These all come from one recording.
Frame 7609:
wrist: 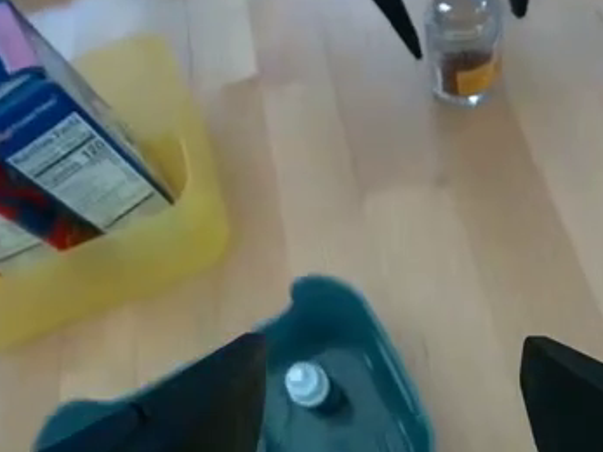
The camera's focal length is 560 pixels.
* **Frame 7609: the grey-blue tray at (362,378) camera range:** 26.3 centimetres
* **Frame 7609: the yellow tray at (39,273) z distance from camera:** 27.8 centimetres
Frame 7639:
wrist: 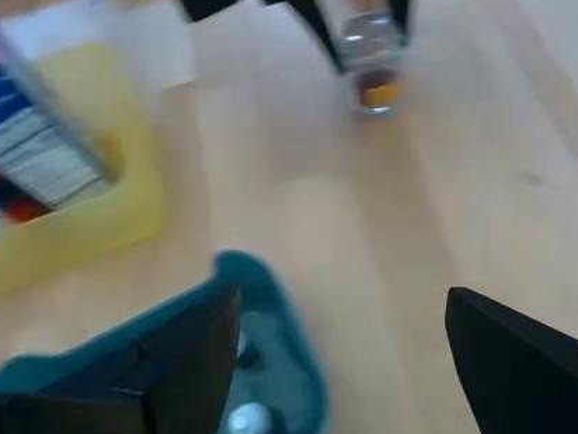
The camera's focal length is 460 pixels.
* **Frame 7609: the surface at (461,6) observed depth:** 28.2 centimetres
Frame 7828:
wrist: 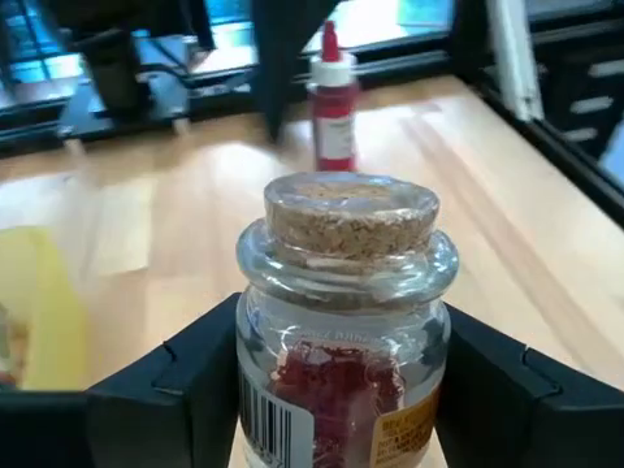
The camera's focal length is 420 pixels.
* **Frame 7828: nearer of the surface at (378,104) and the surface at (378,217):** the surface at (378,217)
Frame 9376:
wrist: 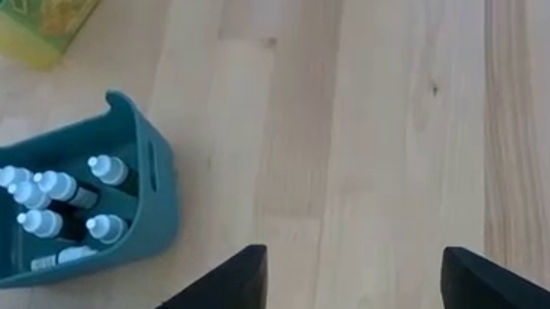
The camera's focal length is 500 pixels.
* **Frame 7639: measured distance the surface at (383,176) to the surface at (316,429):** 16.3 centimetres
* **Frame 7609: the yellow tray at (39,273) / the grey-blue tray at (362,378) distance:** 16.3 centimetres
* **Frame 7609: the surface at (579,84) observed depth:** 30.8 centimetres
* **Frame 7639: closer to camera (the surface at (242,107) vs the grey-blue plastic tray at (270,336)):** the grey-blue plastic tray at (270,336)
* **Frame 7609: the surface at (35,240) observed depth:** 29.9 centimetres
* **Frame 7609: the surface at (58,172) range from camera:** 26.9 centimetres
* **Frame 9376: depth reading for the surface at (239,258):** 9.7 centimetres
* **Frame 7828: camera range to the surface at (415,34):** 49.3 centimetres
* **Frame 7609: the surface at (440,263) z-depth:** 28.3 centimetres
